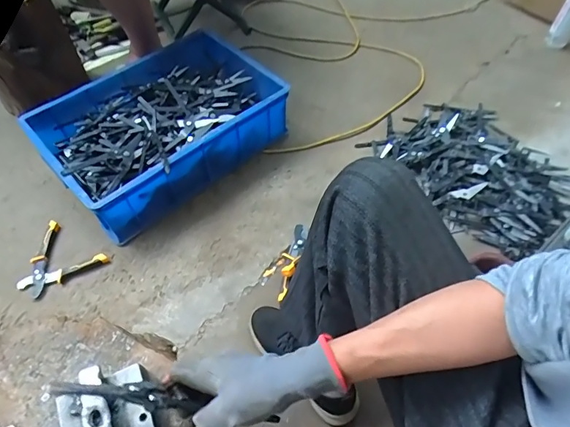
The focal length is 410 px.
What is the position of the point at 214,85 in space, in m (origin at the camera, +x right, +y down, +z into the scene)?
(-0.172, -0.312, 0.991)

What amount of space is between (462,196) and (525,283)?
2.104ft

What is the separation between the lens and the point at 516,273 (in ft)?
1.07

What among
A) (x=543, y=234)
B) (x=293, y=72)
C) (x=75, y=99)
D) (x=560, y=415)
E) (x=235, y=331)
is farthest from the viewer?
(x=293, y=72)

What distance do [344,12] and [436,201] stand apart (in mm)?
648

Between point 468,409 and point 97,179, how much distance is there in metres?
0.79

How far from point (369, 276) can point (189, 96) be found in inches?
28.37

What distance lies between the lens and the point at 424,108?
1057 mm

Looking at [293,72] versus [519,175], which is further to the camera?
[293,72]

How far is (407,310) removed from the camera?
0.37 m

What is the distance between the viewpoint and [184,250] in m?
0.87

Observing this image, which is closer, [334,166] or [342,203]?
[342,203]

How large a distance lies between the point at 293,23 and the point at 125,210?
2.589 feet

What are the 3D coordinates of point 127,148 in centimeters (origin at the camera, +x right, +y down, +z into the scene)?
(-33.5, -13.8, 86.9)

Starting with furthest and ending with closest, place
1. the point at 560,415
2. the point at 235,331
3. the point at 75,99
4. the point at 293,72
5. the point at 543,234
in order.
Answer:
the point at 293,72 → the point at 75,99 → the point at 543,234 → the point at 235,331 → the point at 560,415

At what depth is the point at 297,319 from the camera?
61.2cm

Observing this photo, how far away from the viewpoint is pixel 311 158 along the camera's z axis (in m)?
1.02

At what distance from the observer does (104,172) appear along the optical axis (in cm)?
86.0

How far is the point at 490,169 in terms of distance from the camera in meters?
0.94

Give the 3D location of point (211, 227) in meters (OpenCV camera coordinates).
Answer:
(-0.164, 0.030, 0.906)

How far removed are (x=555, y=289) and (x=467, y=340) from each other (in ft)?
0.27

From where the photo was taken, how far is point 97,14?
4.292ft

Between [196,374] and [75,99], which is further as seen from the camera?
[75,99]
